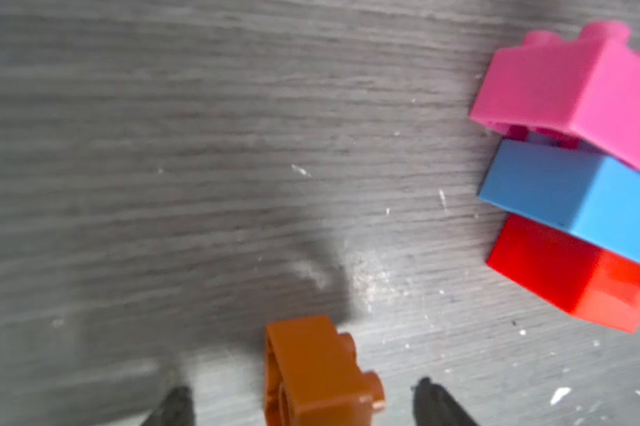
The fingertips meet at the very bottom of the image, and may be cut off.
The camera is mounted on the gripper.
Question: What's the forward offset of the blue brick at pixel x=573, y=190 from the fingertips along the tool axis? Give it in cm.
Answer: 1.8 centimeters

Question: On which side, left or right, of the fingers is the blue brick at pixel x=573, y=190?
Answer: right

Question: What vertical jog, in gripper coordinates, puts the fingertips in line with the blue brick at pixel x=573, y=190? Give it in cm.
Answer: up 5.3 centimeters

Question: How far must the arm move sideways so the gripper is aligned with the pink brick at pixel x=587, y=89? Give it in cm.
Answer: right 6.3 centimeters

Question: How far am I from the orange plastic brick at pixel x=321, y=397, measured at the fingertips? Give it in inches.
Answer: 1.0 inches

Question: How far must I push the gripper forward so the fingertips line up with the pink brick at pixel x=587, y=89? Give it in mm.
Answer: 18 millimeters

